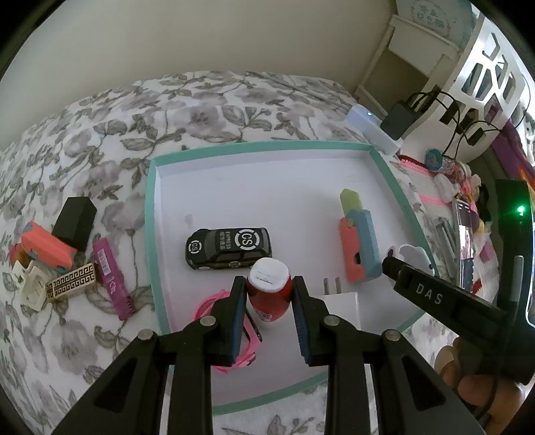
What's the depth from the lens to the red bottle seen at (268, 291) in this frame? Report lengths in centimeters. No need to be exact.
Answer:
10
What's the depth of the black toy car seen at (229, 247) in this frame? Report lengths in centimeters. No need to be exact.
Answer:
15
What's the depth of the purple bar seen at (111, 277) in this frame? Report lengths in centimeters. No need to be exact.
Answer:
14
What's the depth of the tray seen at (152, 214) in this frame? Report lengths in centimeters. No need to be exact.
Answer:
16
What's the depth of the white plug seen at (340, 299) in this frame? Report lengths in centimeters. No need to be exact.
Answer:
15
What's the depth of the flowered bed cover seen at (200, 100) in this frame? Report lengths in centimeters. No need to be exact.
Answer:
27
